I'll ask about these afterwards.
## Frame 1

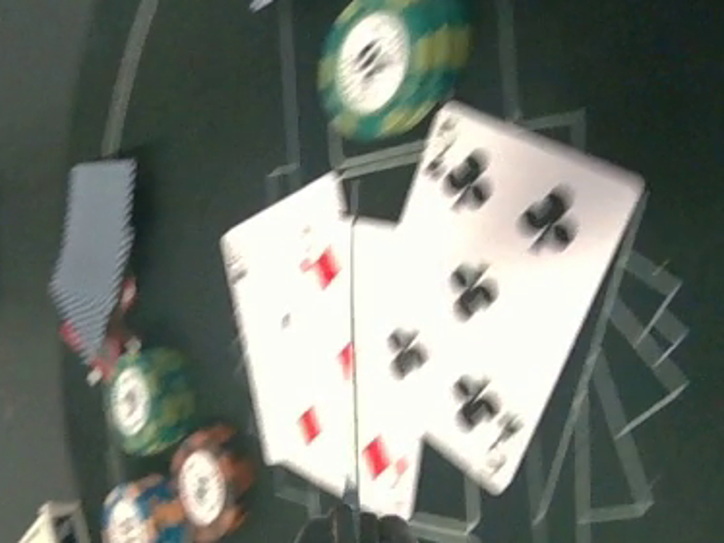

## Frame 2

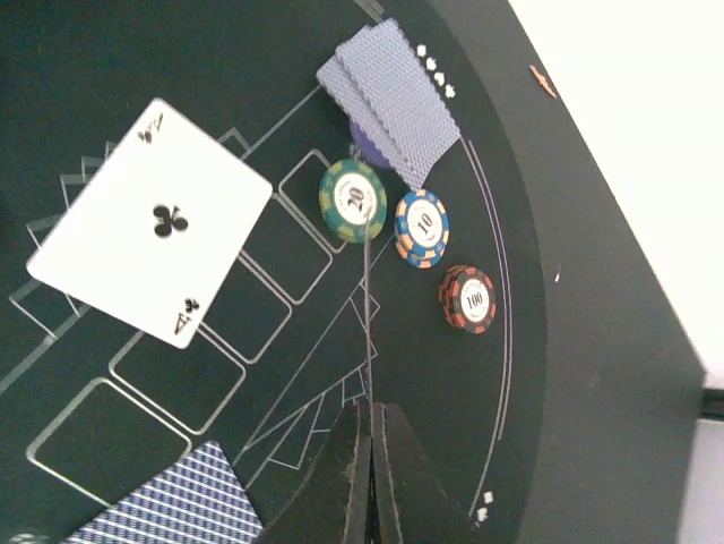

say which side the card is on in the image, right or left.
left
